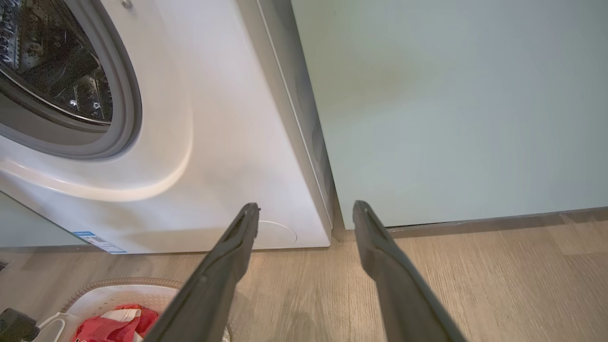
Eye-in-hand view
**Question:** farther from camera: the steel drum at (x=52, y=71) or the washing machine at (x=213, y=119)?
**Answer:** the steel drum

**Question:** farther from camera: the surface at (x=485, y=287) or the pale cabinet at (x=451, y=95)?
**Answer:** the surface at (x=485, y=287)

**Question:** farther from camera: the surface at (x=128, y=132) or the surface at (x=491, y=111)?
**Answer:** the surface at (x=128, y=132)

